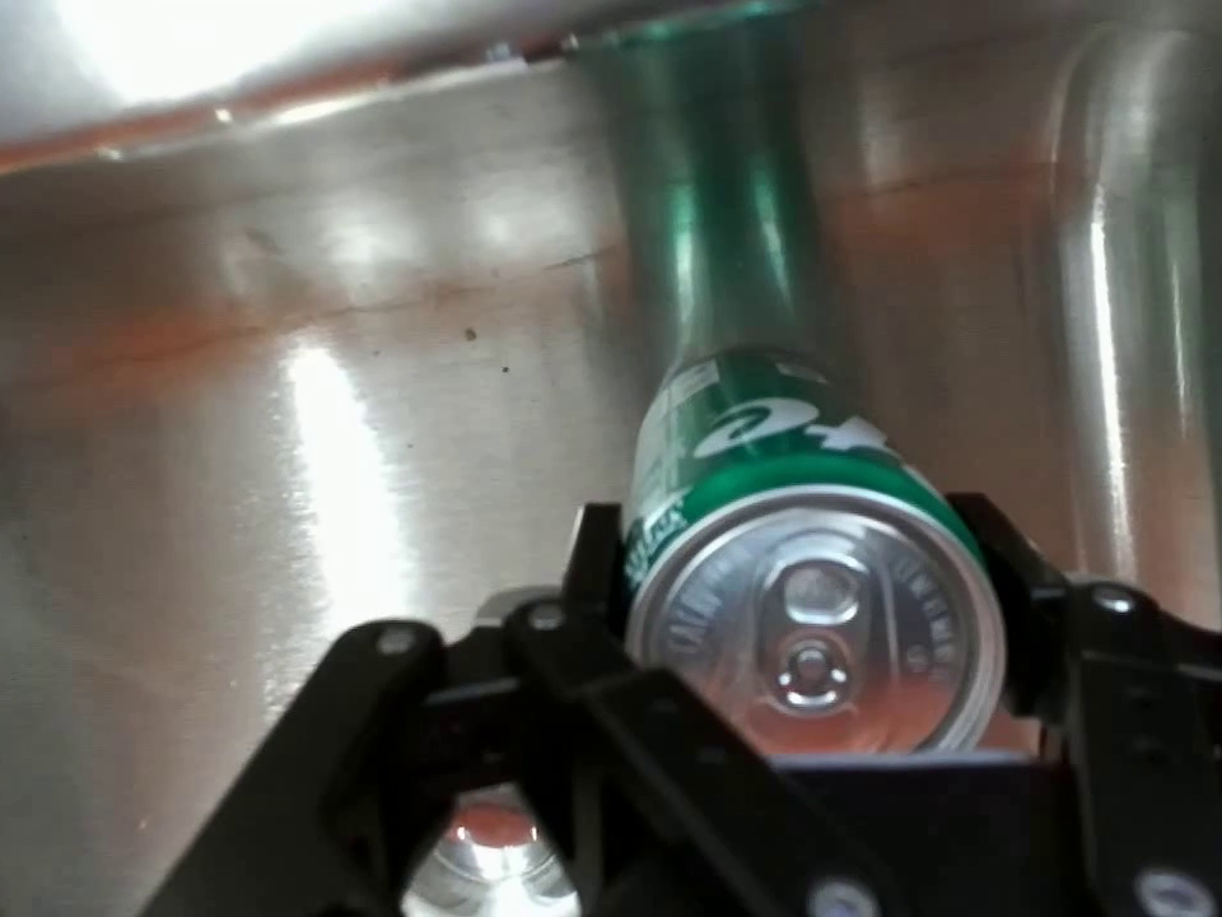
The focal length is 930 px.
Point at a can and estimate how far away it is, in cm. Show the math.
Location: (814, 603)
Endpoints: (626, 554), (976, 547)
Apparent span = sqrt((976 - 626)^2 + (554 - 547)^2) = 350 px
True span ≈ 5.0 cm
Distance from the camera = focal length * true span / apparent span = 930 * 5.0 / 350 = 13.3 cm
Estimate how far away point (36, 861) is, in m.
0.273
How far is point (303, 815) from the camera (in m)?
0.088
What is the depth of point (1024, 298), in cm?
20.8
